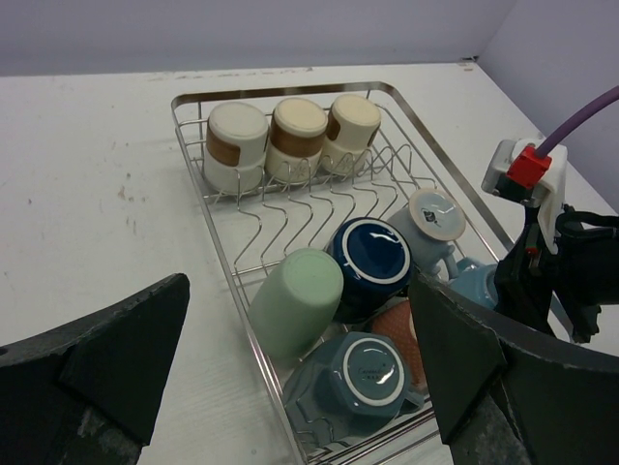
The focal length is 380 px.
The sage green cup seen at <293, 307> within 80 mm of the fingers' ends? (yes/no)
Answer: no
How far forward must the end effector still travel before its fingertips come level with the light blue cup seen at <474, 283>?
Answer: 117 mm
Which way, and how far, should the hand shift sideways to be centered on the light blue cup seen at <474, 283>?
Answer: right 156 mm
